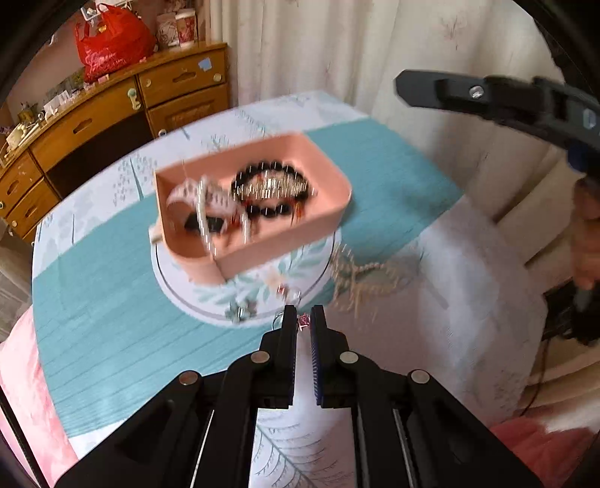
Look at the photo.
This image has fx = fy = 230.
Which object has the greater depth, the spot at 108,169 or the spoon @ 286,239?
This photo doesn't show any spoon.
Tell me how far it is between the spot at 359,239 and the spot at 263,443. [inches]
Roughly 8.5 inches.
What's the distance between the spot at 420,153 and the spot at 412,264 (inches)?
About 9.6 inches.
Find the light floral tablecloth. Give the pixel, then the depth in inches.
468,300, 8.4 inches
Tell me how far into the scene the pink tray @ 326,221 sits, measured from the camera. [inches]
Roughly 8.2 inches from the viewpoint.
